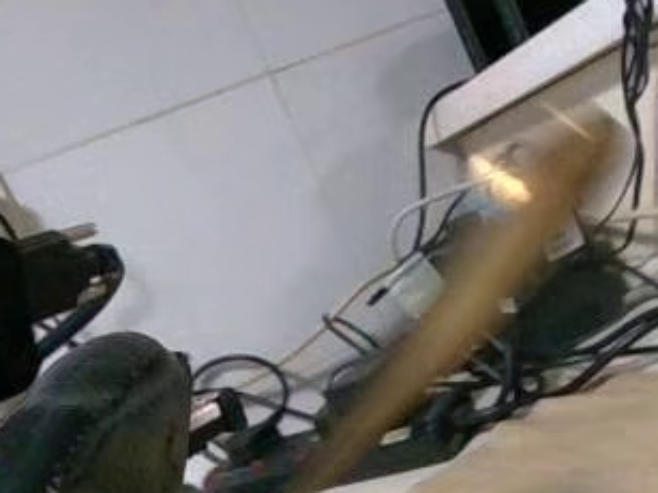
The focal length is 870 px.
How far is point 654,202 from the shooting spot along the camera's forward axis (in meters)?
0.699

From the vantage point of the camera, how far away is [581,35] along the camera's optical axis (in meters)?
0.647

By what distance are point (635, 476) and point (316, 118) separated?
1.991ft

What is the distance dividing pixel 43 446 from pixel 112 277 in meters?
0.175

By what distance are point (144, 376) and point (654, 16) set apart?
0.571 metres

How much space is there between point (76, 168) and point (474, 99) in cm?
39.6

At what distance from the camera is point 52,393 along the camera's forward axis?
80mm

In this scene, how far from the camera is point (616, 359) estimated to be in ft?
1.768

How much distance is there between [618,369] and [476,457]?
11.6 centimetres

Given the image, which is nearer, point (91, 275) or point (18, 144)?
point (91, 275)

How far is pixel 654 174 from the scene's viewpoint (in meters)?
0.689

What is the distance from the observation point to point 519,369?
0.593m

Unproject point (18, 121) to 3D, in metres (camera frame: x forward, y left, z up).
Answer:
(0.867, 0.297, 0.121)

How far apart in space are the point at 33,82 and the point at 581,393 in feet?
1.995

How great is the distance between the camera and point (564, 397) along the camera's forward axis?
0.565 metres

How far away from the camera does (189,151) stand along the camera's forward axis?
0.890 m

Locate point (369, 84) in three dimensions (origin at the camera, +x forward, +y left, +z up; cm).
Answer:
(93.6, -4.5, 17.5)

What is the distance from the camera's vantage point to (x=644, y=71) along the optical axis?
20.28 inches

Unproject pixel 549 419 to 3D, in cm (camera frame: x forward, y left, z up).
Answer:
(53.6, -14.1, -10.9)
